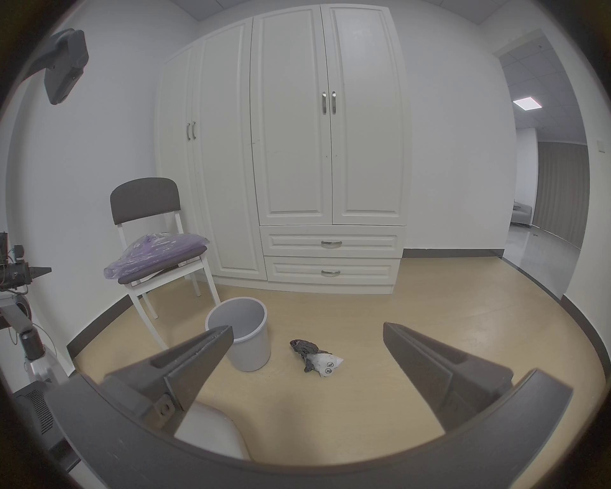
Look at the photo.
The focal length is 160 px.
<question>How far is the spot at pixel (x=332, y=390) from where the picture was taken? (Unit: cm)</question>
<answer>about 46.8 cm</answer>
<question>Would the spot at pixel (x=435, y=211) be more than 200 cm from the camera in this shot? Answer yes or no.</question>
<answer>no</answer>
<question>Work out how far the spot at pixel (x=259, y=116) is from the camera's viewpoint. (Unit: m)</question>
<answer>about 0.683 m</answer>
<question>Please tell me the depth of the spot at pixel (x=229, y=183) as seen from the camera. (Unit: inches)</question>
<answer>about 32.9 in</answer>
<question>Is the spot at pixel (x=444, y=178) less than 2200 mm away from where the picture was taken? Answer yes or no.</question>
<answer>yes</answer>
